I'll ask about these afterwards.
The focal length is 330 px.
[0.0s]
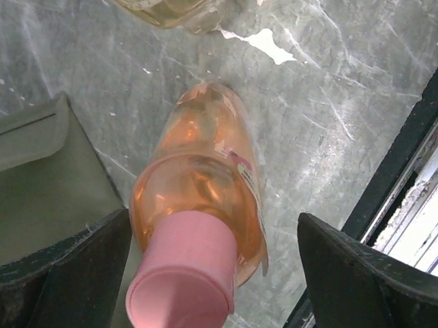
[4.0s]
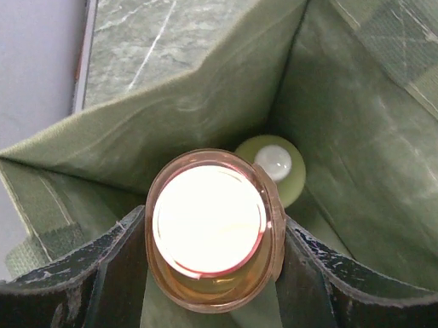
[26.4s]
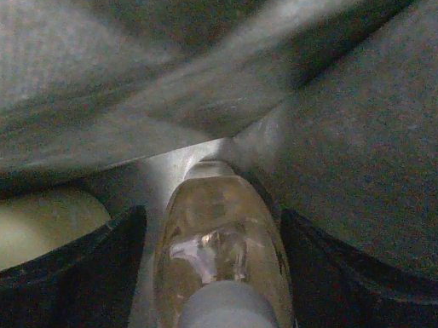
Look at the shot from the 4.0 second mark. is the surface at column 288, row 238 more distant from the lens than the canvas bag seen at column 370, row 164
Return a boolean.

False

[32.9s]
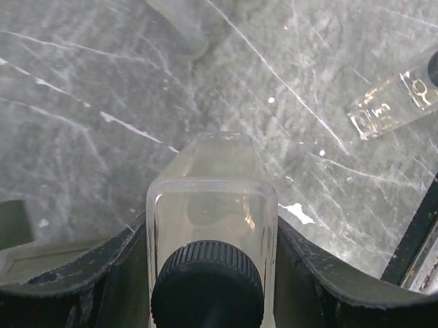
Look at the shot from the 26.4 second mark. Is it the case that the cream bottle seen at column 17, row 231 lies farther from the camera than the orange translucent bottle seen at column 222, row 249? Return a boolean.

True

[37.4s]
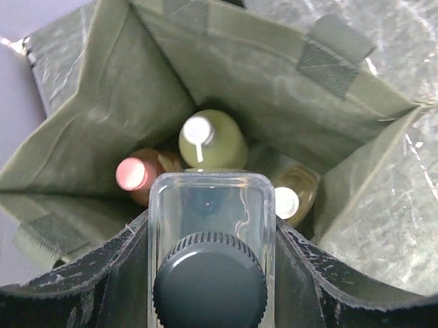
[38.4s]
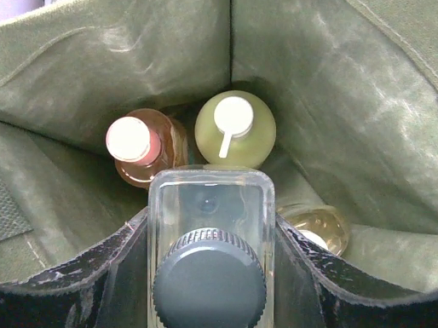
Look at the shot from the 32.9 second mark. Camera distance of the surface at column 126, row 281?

3.2 in.

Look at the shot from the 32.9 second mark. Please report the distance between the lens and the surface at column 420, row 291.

15.8 in.

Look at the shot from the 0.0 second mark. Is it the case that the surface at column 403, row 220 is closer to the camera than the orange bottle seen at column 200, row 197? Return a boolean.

False

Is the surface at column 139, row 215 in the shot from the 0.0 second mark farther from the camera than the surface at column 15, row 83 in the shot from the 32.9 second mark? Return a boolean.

False

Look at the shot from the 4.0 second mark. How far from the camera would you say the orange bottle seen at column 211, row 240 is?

4.7 in.

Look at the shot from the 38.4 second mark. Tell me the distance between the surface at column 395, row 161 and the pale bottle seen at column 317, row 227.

3.5 in.

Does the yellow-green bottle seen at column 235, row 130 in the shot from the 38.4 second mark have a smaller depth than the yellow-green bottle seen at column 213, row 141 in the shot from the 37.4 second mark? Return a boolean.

True

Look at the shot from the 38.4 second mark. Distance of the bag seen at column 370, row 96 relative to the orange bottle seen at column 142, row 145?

5.6 in.

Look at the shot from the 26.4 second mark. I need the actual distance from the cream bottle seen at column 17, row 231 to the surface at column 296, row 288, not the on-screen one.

4.8 in.

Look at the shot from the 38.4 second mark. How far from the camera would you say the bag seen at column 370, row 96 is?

7.4 in.

